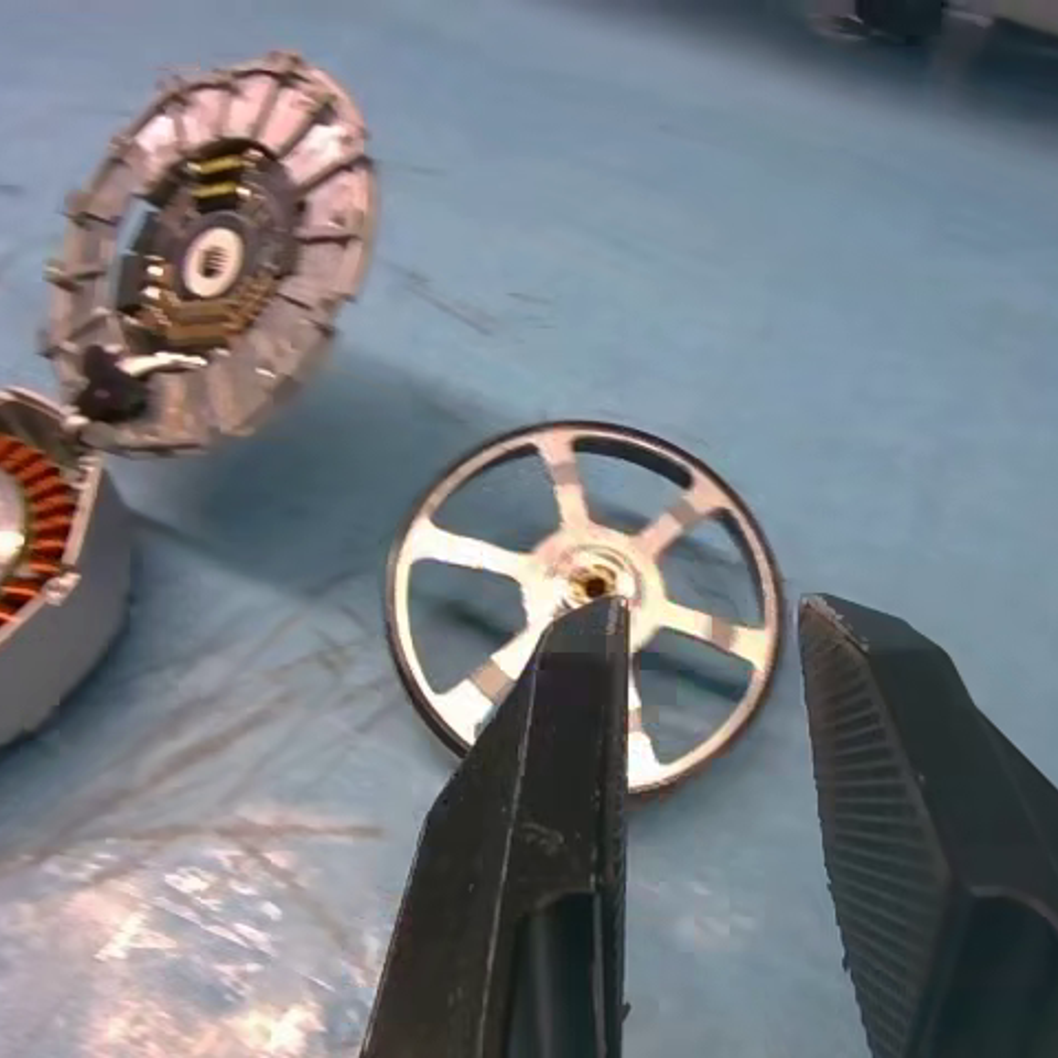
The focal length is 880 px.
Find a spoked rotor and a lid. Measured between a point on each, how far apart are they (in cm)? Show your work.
Spoked rotor: pixel (587, 560), depth ≈ 19.4 cm
Lid: pixel (219, 232), depth ≈ 19.6 cm
Difference across the image ≈ 11.2 cm
Depth difference = 19.6 - 19.4 = 0.2 cm
Total distance = √(difference across the image² + depth difference²) = √(11.2² + 0.2²) = 11.2 cm
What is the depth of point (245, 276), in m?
0.190
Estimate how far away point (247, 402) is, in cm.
17.6
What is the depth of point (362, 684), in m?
0.191
